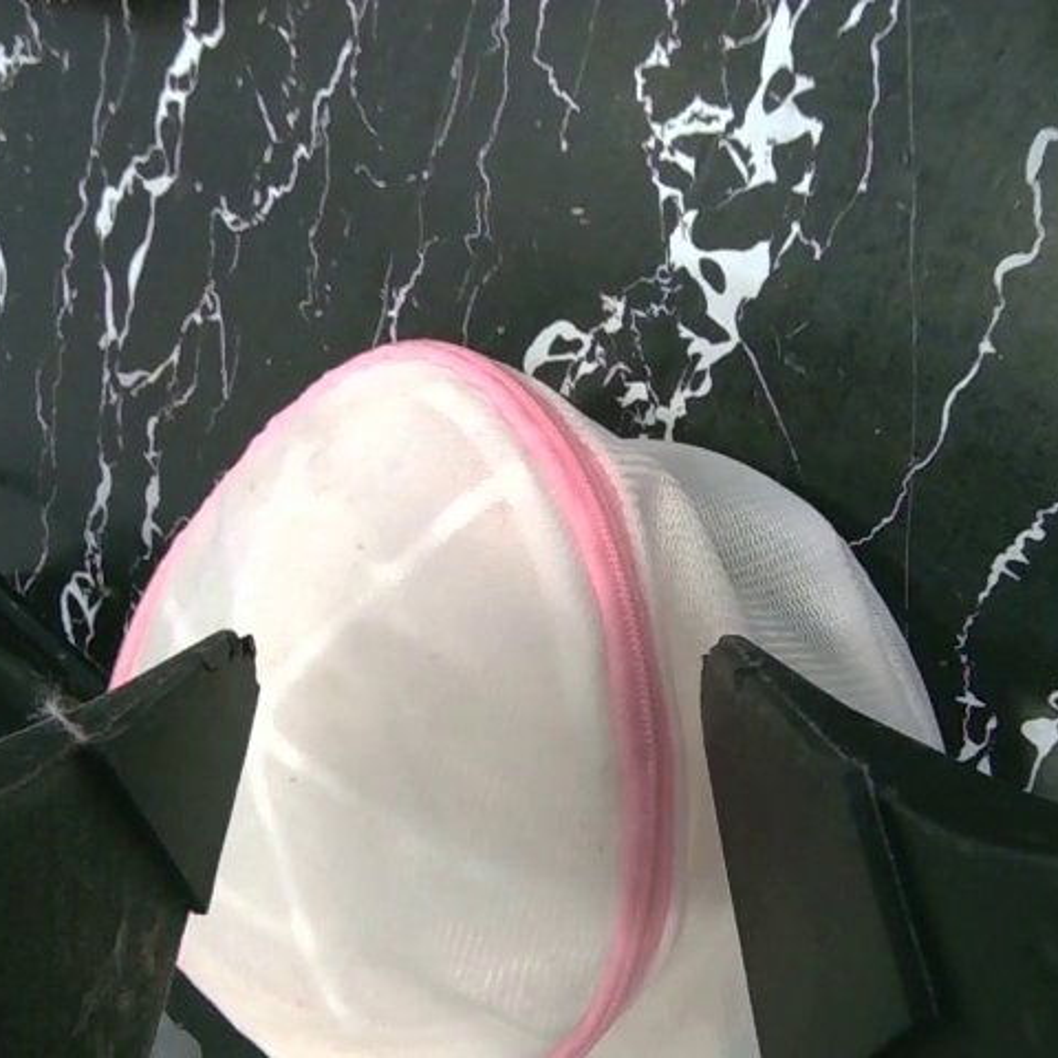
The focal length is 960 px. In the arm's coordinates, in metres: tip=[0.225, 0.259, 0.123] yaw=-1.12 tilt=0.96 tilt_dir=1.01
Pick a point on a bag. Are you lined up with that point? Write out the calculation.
Bag: pixel (483, 567)
Where the gripper would land if lowered vertically: (511, 640)
Gap right in the picture ≈ -0.005 m
Gap up in the picture ≈ 0.012 m
Picture right, in the arm's axes = (cos(yaw), sin(yaw)) = (cos(-1.12), sin(-1.12)) = (0.436, -0.900)
Picture up, in the arm's axes = (-sin(yaw), cos(yaw)) = (0.900, 0.436)
Move = gap right × picture right + gap up × picture up = -0.005 × (0.436, -0.900) + 0.012 × (0.900, 0.436) = (0.009, 0.010) m
New position = tip + move = (0.225, 0.259) + (0.009, 0.010) = (0.234, 0.269) m
Distance to move = √(0.009² + 0.010²) = 0.013 m
Lined up (within 0.02 m)? 0.013 < 0.02, so yes
